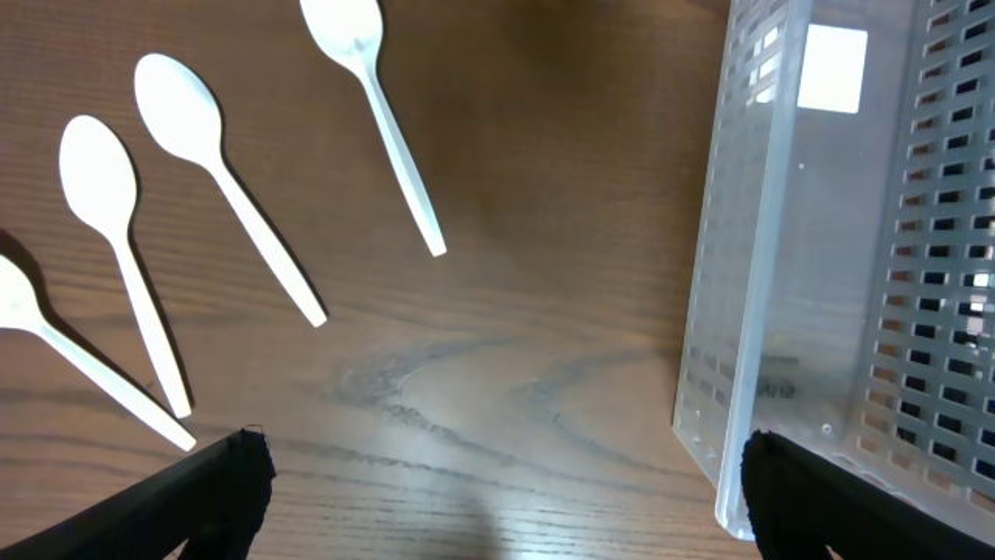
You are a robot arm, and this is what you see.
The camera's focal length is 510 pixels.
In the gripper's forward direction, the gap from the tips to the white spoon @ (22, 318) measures 16 cm.
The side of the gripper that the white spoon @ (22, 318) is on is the left.
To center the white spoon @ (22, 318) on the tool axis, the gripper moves 25 cm left and 6 cm down.
